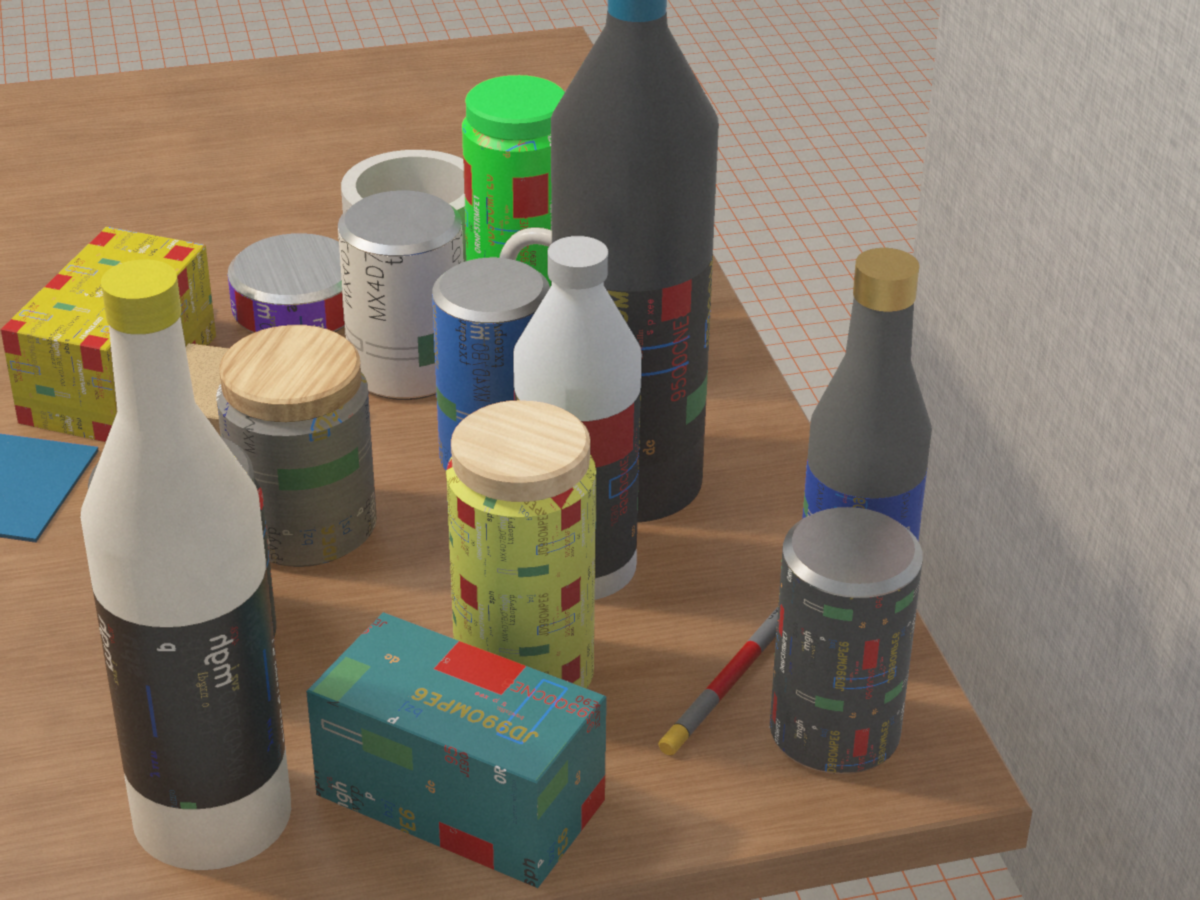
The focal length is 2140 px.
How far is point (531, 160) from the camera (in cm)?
133.5
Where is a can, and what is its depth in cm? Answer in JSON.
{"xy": [844, 639], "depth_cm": 100.4}
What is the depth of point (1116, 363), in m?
1.608
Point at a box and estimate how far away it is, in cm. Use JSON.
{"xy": [77, 333], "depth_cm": 125.2}
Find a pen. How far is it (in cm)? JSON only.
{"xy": [719, 686], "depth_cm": 109.8}
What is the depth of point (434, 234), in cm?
126.7
